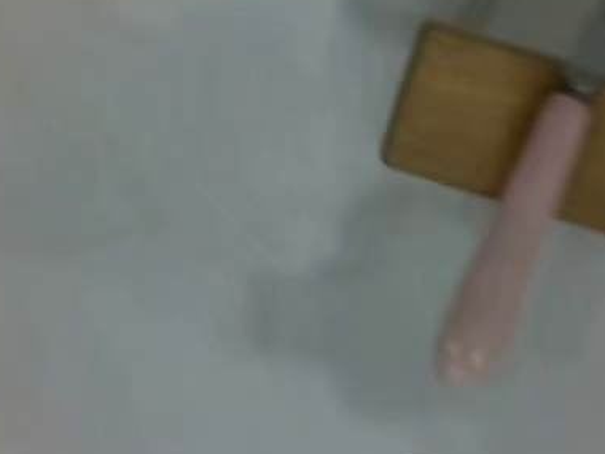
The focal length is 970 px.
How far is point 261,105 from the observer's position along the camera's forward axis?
24.0cm

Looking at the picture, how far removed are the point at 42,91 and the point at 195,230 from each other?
5.1cm

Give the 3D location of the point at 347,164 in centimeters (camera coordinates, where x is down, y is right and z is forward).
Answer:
(-1.5, 1.1, 24.1)

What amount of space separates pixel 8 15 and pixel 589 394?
172mm

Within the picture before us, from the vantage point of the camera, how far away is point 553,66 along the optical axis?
8.30 inches

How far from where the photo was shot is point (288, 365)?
24.7cm

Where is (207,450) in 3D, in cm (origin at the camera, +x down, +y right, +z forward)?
(5.8, -2.5, 25.1)

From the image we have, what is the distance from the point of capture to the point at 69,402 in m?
0.25

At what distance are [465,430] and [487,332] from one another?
0.06 metres

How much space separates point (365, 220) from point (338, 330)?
0.03m

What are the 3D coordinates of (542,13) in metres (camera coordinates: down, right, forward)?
(-0.050, 0.057, 0.235)

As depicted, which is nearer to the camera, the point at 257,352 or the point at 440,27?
the point at 440,27

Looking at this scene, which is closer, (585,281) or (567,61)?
(567,61)

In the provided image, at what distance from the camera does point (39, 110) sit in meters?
0.24

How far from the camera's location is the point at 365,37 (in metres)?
0.24

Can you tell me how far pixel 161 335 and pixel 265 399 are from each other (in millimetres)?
31

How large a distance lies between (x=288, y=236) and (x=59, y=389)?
0.07m

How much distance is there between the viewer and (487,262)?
0.653ft

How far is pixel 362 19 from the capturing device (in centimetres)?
23.7

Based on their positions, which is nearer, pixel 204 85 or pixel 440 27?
pixel 440 27

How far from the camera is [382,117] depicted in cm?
23.9
